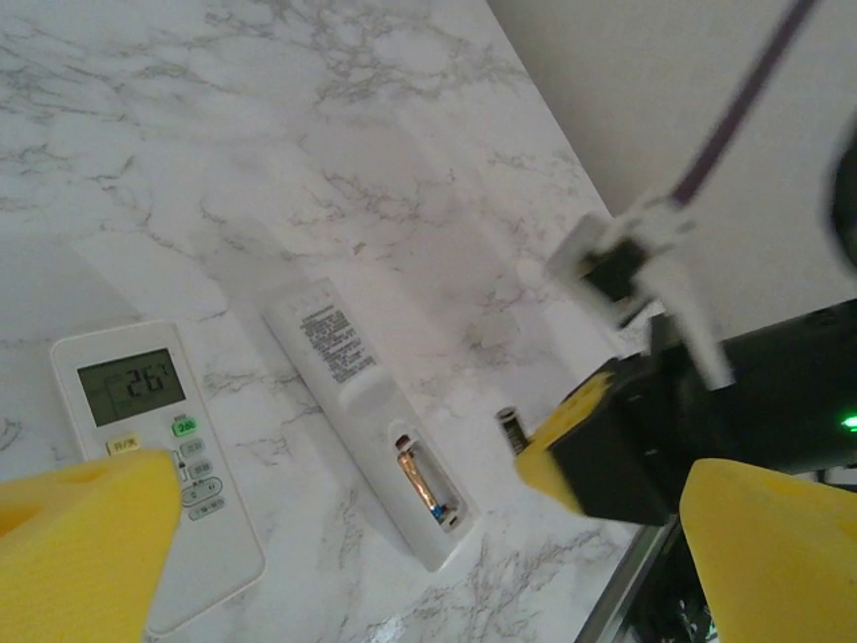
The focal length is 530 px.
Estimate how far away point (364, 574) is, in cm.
28.2
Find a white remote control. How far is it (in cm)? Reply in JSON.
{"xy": [379, 427], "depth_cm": 30.1}
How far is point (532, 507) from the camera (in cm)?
38.0
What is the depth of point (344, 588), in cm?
27.2
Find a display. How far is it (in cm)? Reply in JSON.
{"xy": [126, 387], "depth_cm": 23.1}
